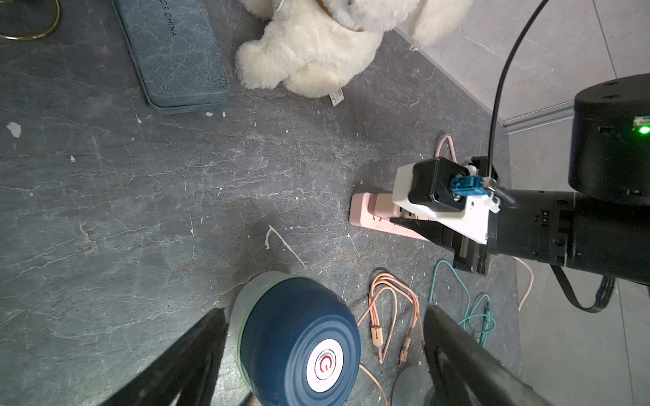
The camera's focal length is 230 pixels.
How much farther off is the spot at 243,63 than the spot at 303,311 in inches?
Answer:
Approx. 3.3 inches
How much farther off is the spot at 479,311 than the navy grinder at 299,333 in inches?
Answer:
Approx. 14.2 inches
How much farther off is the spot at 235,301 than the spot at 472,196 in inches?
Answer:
Approx. 1.8 inches
